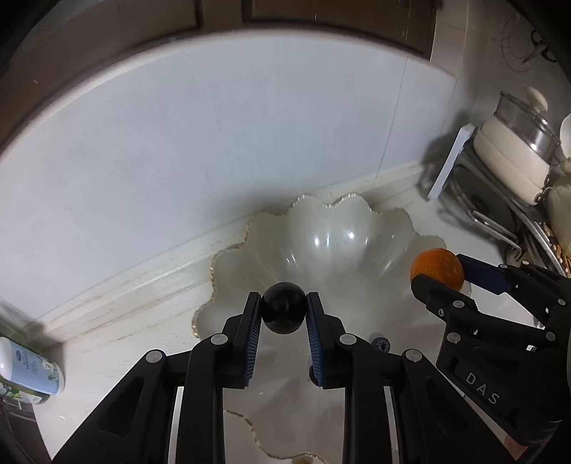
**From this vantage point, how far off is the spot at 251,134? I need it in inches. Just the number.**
6.6

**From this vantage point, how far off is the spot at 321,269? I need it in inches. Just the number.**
10.2

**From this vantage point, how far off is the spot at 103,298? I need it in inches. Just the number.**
7.6

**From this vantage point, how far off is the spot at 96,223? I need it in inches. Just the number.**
5.6

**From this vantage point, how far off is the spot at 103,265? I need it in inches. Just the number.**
6.9

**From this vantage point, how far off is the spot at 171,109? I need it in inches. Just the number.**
4.7

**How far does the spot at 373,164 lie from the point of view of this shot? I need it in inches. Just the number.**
11.3

